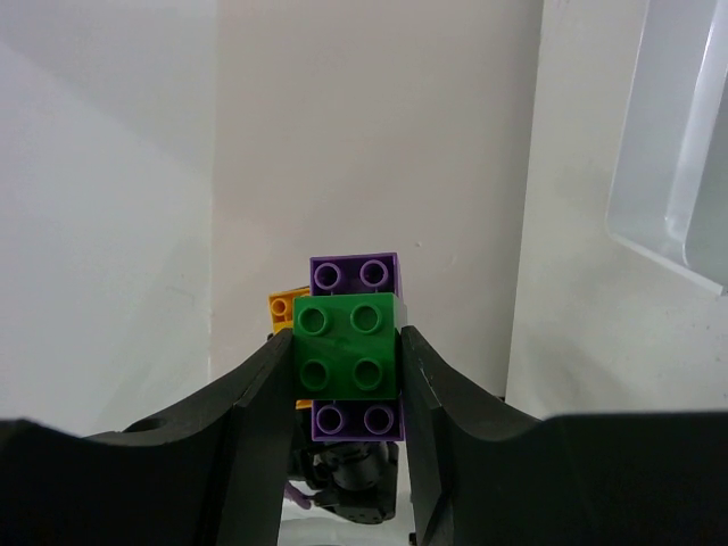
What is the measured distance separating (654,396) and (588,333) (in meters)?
0.125

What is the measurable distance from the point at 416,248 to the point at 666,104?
1.730 feet

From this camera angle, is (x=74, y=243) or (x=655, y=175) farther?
(x=74, y=243)

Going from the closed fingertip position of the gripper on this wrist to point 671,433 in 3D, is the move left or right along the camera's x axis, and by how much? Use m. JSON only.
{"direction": "right", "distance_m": 0.028}

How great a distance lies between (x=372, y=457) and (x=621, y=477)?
37.4 centimetres

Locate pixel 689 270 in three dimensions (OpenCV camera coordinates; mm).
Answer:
(165, -3, 226)

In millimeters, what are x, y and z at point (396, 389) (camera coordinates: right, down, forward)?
(9, 33, 132)

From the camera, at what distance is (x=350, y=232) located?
2.660 ft

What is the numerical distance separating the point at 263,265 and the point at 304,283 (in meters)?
0.082

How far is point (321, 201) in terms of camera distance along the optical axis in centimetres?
80.6

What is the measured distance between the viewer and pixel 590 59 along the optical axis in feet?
1.573

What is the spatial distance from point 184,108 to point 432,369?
0.845 meters

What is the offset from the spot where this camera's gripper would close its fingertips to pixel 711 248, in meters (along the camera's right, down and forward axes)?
(0.187, -0.034, 0.085)

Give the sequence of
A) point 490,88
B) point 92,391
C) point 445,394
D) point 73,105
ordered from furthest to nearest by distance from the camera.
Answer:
point 92,391, point 73,105, point 490,88, point 445,394

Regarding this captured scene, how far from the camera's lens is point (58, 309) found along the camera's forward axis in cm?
88.3

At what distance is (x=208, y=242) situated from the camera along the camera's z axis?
843 mm

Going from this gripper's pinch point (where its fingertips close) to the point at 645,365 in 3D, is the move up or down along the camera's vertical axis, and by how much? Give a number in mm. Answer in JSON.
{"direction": "down", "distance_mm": 49}

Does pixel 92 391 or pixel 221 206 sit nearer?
pixel 221 206

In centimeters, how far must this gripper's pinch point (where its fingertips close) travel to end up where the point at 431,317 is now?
69.0

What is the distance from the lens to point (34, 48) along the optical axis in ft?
2.625

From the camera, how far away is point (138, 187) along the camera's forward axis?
2.734 feet

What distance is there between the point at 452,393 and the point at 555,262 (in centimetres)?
52.1

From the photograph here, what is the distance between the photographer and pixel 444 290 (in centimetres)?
81.7

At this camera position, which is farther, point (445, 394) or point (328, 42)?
point (328, 42)

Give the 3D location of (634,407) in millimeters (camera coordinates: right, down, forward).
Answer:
(212, 104, 352)

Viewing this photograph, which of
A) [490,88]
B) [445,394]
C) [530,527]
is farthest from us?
[490,88]

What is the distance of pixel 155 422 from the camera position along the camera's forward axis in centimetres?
7.3
